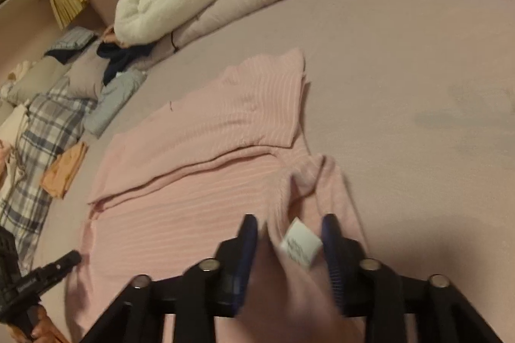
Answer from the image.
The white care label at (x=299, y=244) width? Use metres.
0.020 m wide.

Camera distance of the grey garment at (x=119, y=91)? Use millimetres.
It's roughly 488 mm from the lens.

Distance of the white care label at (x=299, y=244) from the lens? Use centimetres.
Roughly 12.2 cm.

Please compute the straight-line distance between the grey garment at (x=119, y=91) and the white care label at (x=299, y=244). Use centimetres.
roughly 64.2 cm

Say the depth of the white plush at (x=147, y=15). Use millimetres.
About 407 mm.

